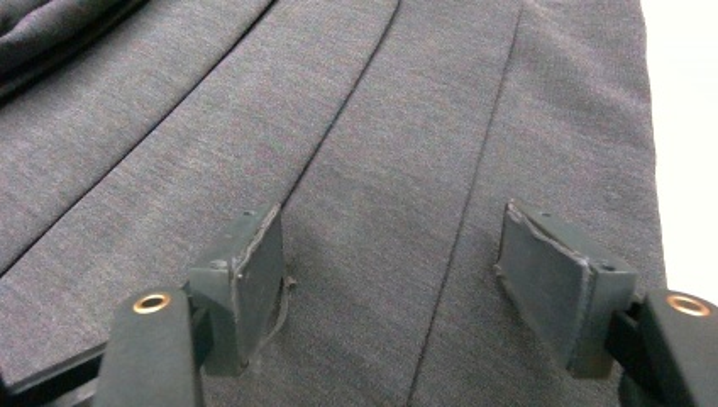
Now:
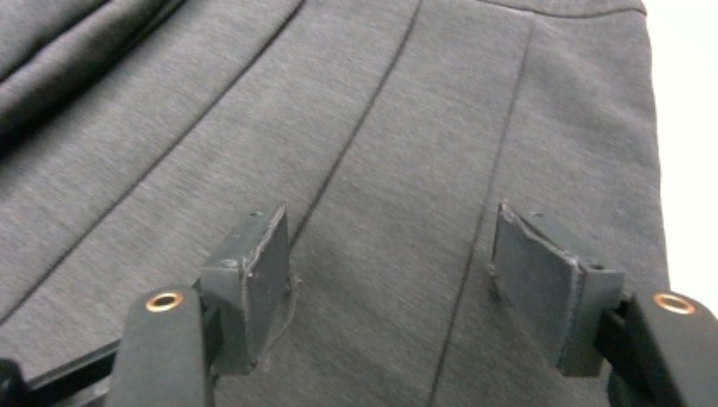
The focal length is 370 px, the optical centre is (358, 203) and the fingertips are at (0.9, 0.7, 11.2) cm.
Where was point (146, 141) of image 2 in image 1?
[120, 126]
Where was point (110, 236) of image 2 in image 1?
[80, 223]
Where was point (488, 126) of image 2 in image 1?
[476, 108]
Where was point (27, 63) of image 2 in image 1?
out of view
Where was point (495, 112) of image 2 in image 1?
[483, 94]
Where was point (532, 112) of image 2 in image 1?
[521, 94]
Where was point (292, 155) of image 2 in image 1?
[271, 138]
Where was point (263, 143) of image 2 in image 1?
[241, 127]
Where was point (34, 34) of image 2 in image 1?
[1, 14]
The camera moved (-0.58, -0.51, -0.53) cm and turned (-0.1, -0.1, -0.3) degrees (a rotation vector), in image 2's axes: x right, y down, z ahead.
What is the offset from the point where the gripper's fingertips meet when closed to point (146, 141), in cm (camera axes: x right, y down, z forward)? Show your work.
In image 1: (120, 126)
Lens distortion: small
Without the rotation = (120, 126) rotated by (0.1, 0.1, 0.3) degrees = (121, 124)
Disparity in x = 121 - 146 = -25 px
Pixels from centre = 121 - 358 = -237 px
Depth = (focal length * move right - pixels from centre * move ahead) / disparity = (370 * (-0.58) - (-237) * (-0.53)) / (-25) = (-214.6 - 125.61) / (-25) = -340.21 / (-25) = 13.6 cm
Right of the camera = (x - centre x) * depth / focal length = (146 - 358) * 13.6 / 370 = -7.8 cm
Down from the camera = (y - centre y) * depth / focal length = (141 - 203) * 13.6 / 370 = -2.3 cm
From the fingertips = (right, down, depth) - fingertips = (-7.8, -2.3, 13.6) - (0.9, 0.7, 11.2) = (-8.7, -3.0, 2.4) cm
Between the fingers? no
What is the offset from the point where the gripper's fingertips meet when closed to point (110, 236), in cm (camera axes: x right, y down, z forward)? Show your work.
In image 1: (80, 223)
Lens distortion: small
Without the rotation = (80, 223) rotated by (0.1, 0.1, 0.3) degrees = (81, 221)
Disparity in x = 81 - 110 = -29 px
Pixels from centre = 81 - 358 = -277 px
Depth = (focal length * move right - pixels from centre * move ahead) / disparity = (370 * (-0.58) - (-277) * (-0.53)) / (-29) = (-214.6 - 146.81) / (-29) = -361.41 / (-29) = 12.5 cm
Right of the camera = (x - centre x) * depth / focal length = (110 - 358) * 12.5 / 370 = -8.4 cm
Down from the camera = (y - centre y) * depth / focal length = (236 - 203) * 12.5 / 370 = 1.1 cm
From the fingertips = (right, down, depth) - fingertips = (-8.4, 1.1, 12.5) - (0.9, 0.7, 11.2) = (-9.3, 0.4, 1.3) cm
Between the fingers? no
